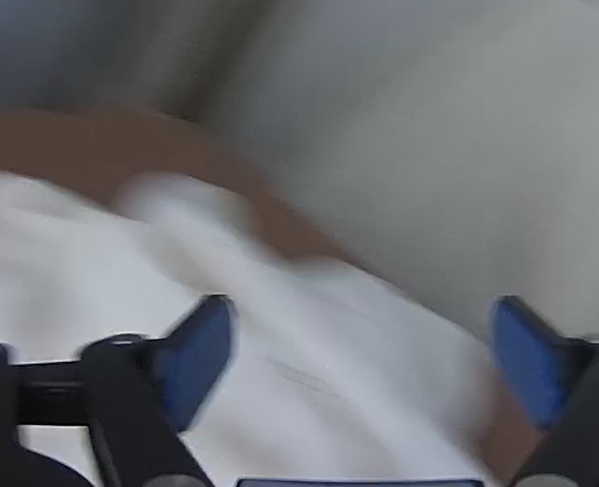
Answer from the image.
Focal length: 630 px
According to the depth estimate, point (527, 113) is 84.7 centimetres from the camera.
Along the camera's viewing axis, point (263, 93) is 126.1 centimetres out.
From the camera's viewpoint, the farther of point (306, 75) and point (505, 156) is point (306, 75).
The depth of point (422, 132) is 90.9 centimetres.
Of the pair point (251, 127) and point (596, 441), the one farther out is point (251, 127).
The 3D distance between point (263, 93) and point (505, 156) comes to 57.3 centimetres.
